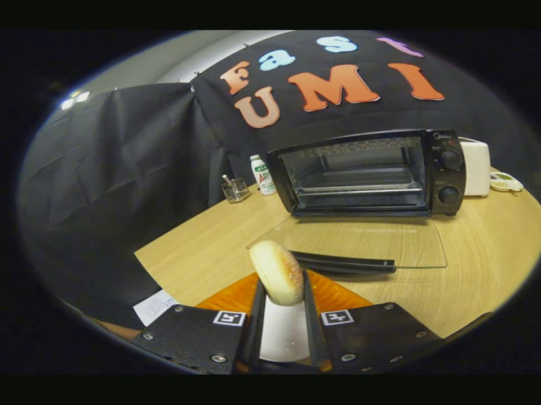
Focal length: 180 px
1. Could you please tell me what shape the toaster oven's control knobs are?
They are round.
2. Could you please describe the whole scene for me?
A gripper is holding a pale, rounded bread-like item with a browned side in front of a wooden table. A black toaster oven with its door open sits on the table, with a white bottle and a small wire-like holder nearby. Behind it hangs a dark cloth decorated with colorful letters.
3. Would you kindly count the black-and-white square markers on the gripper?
There are two.
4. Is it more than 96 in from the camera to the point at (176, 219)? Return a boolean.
false
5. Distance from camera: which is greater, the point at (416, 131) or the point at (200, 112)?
the point at (200, 112)
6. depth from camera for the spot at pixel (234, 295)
4.0 in
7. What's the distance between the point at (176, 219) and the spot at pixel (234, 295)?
43.5 in
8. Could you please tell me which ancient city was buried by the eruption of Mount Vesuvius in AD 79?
Pompeii was buried by that eruption, along with nearby towns such as Herculaneum.
